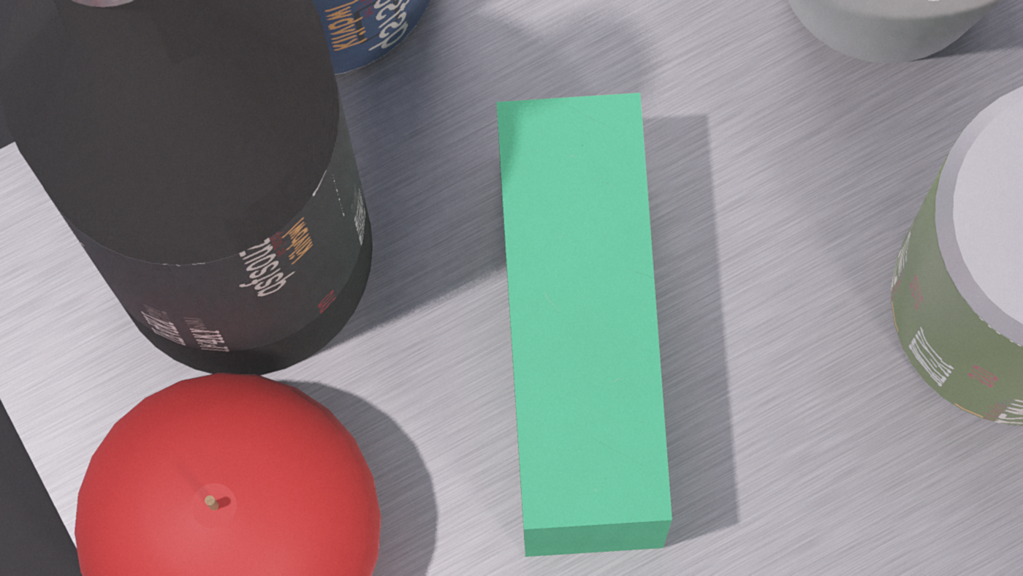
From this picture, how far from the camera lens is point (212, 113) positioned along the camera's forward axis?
0.672 m

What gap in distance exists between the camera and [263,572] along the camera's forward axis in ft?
2.616

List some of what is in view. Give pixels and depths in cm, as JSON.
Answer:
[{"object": "block", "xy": [583, 325], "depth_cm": 82.2}]

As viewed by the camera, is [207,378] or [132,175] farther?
[207,378]

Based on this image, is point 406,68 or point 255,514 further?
point 406,68

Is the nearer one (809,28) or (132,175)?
(132,175)

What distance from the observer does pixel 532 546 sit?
847mm

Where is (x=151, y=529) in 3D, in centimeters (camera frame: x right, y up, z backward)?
(-9.4, -6.3, -79.8)

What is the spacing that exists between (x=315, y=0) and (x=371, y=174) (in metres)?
0.083

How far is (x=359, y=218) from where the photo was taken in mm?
828

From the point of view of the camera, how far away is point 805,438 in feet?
2.873

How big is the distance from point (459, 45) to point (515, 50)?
16 millimetres

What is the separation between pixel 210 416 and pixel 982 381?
8.18 inches

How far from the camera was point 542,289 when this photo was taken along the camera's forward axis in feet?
2.703

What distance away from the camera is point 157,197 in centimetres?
68.9

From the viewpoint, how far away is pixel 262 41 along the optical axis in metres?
0.678

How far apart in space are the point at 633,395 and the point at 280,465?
9.6 cm

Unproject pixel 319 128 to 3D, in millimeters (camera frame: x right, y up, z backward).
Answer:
(-44, 37, -708)
